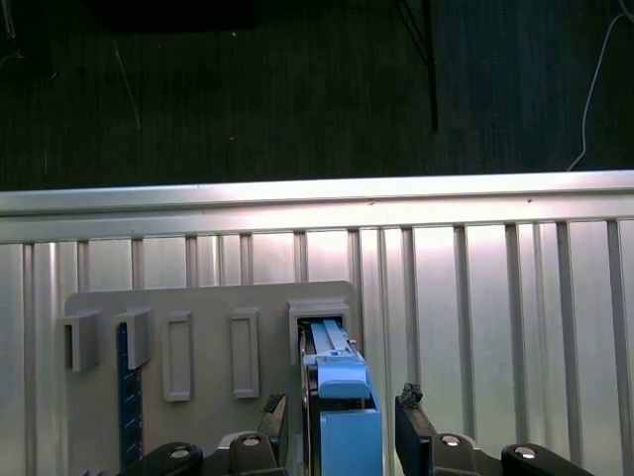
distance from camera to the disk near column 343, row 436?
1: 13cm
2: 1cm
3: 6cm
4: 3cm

1

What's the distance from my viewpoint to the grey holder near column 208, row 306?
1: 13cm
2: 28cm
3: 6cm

2

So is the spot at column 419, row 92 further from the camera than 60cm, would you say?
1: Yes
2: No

1

